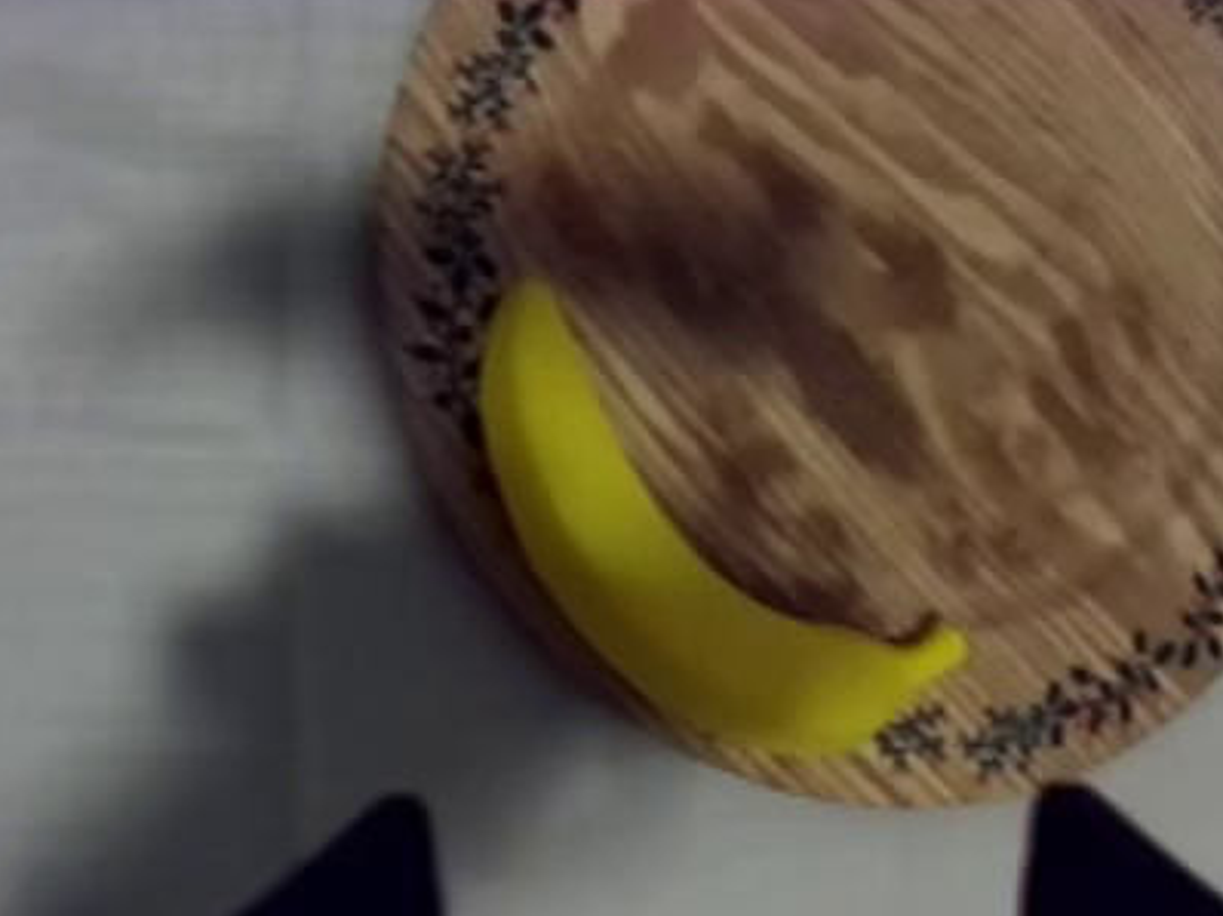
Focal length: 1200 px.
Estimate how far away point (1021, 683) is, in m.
0.33
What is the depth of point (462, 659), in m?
0.29
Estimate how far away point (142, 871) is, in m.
0.27
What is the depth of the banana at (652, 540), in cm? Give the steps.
Actual size ≈ 12.2 cm
Endpoints: (479, 394), (876, 728)
Size in pixels = √((876 - 479)² + (728 - 394)²) = 519 px
Depth = focal length · actual size / size in pixels = 1200 · 12.2 / 519 = 28.2 cm
